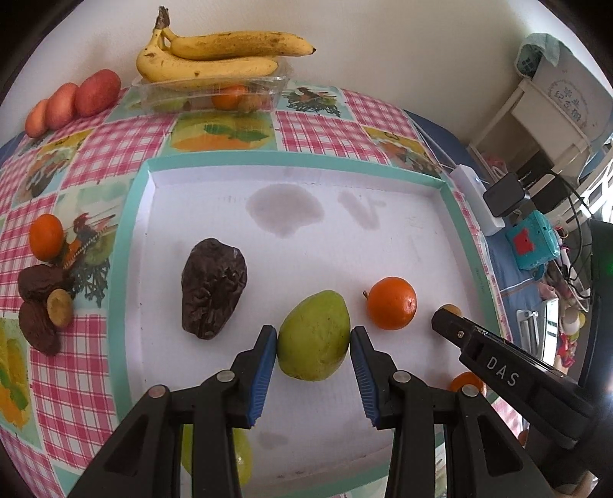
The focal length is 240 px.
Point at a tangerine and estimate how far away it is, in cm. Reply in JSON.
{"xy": [390, 300], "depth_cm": 14.4}
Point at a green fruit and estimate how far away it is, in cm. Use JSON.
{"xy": [313, 334], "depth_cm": 11.0}
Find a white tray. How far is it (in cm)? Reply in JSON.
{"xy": [386, 222], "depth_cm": 20.7}
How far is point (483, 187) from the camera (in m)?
0.286
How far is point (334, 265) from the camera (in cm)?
17.4
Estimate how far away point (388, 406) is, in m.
0.065
